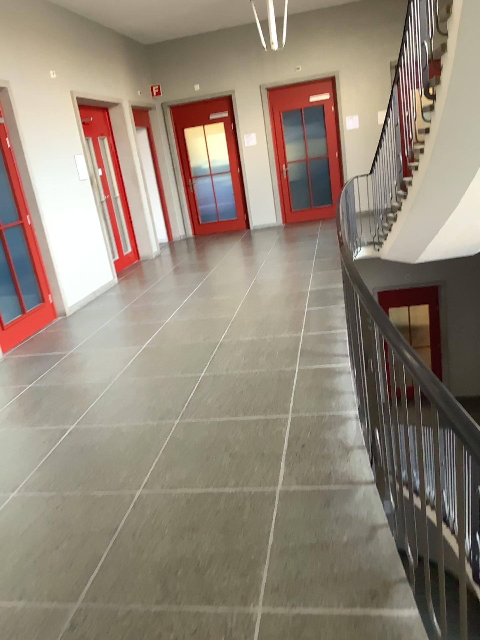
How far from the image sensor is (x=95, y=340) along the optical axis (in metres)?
4.98

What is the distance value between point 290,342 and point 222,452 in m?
1.58

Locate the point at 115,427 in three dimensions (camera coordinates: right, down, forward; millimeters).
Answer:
(-771, 670, 3262)

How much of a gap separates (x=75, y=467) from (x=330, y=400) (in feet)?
4.97

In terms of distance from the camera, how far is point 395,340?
170cm

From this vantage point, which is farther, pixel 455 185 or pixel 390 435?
pixel 455 185

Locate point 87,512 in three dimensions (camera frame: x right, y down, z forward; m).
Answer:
(-0.72, 0.91, 2.49)

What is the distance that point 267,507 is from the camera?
2350 mm

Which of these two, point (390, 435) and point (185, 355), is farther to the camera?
point (185, 355)

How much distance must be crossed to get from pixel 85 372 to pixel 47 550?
6.80ft

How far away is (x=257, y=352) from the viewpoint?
4113mm

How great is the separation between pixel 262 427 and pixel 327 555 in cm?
104

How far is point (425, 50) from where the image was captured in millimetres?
4035

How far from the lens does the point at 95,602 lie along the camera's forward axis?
1.98m

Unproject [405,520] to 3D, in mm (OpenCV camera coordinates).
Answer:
(573, 705, 1861)

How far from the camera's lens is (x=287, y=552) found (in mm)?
2078

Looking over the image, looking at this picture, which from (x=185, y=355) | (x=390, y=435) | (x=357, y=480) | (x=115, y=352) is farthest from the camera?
(x=115, y=352)

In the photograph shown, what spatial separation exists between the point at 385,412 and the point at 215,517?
94 centimetres

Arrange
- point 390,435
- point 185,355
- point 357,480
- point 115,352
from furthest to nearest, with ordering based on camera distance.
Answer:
point 115,352 → point 185,355 → point 357,480 → point 390,435

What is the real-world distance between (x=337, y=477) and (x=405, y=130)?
10.8 feet

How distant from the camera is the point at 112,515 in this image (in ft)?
8.03

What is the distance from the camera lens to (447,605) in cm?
137
